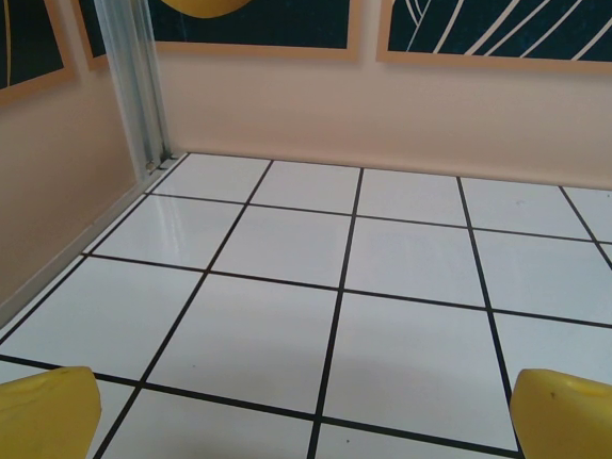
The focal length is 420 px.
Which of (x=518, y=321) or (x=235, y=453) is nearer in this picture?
(x=235, y=453)

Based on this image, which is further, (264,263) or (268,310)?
(264,263)

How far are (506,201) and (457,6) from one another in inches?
7.52

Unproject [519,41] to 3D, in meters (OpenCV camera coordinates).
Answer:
(0.205, -0.180, 0.406)

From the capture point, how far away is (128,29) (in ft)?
1.44

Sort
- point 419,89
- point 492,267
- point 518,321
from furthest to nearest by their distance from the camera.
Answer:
1. point 419,89
2. point 492,267
3. point 518,321

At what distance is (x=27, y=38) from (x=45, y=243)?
17.2cm

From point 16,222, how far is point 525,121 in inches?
19.15

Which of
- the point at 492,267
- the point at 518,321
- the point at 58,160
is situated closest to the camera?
the point at 518,321

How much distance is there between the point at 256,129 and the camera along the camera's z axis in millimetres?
502

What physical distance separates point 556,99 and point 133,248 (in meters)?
0.42

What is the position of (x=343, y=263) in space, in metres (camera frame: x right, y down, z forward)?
(0.029, 0.026, 0.324)

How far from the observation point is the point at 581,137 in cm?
43.8

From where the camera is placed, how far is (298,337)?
26.2 cm

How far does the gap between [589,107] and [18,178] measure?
0.53 m

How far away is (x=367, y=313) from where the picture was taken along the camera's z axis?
0.916 ft

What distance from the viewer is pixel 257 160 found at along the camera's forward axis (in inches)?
18.74

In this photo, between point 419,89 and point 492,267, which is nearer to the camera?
point 492,267

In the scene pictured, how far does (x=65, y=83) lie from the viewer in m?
0.39

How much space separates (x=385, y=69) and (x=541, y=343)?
30.6 cm

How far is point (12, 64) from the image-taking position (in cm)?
33.2

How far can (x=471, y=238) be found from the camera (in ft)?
1.16

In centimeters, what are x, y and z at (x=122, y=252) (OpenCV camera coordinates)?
(-14.7, 1.9, 33.3)
